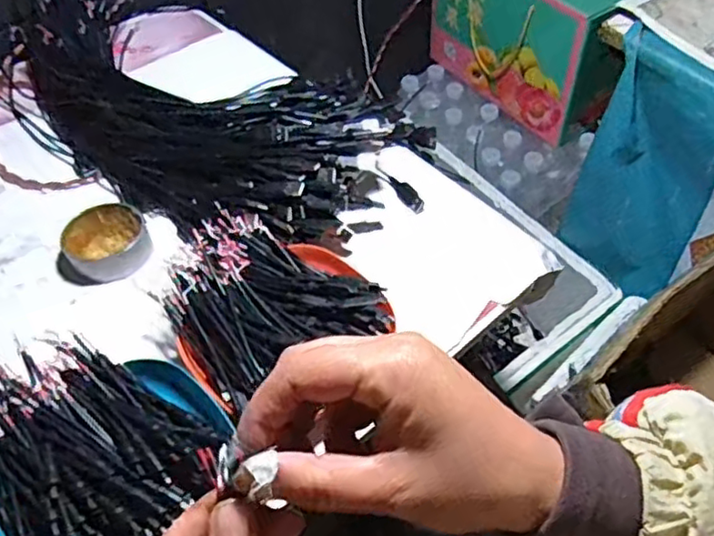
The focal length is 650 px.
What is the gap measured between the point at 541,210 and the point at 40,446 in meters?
0.77

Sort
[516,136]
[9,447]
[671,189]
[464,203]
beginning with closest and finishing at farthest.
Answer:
[9,447]
[464,203]
[671,189]
[516,136]

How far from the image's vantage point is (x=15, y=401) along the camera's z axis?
0.45m

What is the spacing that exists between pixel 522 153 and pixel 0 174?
73.7 cm

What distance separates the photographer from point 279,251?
20.08 inches

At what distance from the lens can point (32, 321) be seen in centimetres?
52.9

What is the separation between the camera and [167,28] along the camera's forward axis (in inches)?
30.93

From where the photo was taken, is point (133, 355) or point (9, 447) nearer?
point (9, 447)

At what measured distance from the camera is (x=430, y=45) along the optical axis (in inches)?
45.80

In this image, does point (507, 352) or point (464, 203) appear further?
point (507, 352)

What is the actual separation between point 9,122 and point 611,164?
0.68 meters

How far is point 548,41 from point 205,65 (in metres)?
0.49

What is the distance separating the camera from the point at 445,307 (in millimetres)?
525

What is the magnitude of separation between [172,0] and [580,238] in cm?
61.4

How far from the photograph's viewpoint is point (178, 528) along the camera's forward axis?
0.26 meters

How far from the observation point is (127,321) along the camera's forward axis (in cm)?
52.7

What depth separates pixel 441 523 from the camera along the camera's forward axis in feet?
0.83

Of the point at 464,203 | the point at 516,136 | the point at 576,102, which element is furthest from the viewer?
the point at 516,136

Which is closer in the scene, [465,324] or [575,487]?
[575,487]

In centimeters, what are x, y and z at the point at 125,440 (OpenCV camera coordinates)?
(-14.0, 10.7, 42.7)

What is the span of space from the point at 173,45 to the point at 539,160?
0.56m

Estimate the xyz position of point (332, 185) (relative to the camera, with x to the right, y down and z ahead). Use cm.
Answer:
(-1.8, -6.8, 54.1)

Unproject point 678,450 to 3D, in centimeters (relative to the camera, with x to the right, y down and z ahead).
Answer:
(14.3, 8.1, 27.6)
